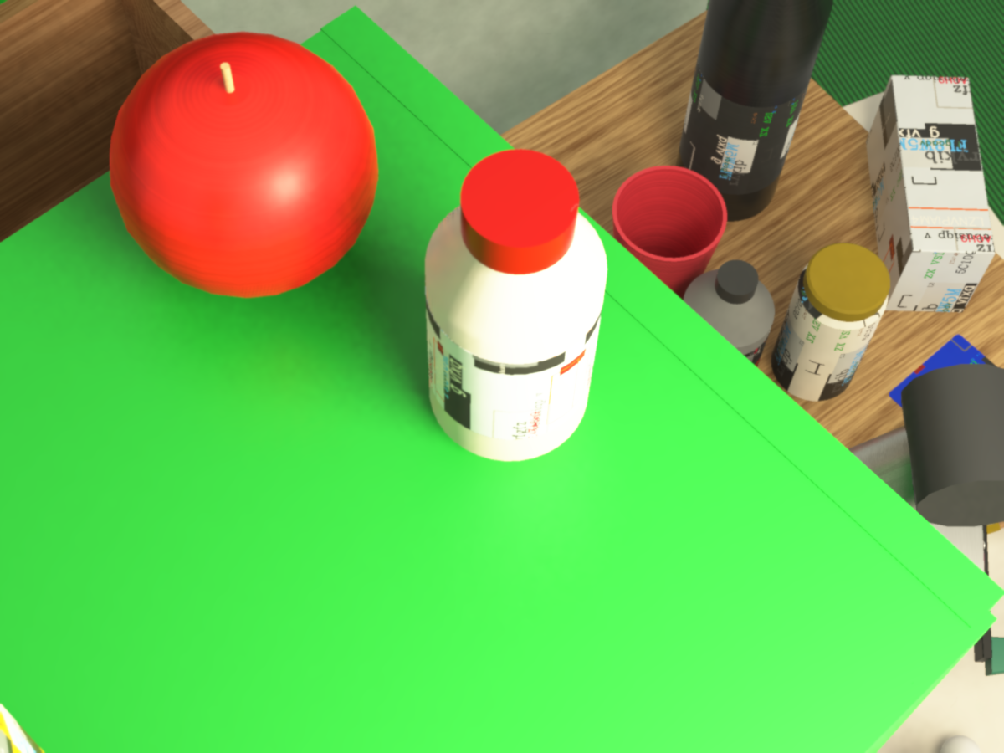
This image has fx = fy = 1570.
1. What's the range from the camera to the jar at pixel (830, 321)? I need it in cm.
114.0cm
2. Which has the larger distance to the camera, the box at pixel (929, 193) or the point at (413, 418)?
the box at pixel (929, 193)
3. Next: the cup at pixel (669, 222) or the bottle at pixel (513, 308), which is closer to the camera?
the bottle
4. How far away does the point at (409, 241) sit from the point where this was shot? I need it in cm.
51.3cm
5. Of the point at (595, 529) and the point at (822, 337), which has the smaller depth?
the point at (595, 529)
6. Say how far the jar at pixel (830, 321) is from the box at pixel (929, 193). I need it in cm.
16.9cm
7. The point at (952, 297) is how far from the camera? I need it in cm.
126.7cm
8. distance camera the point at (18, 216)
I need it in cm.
69.9cm
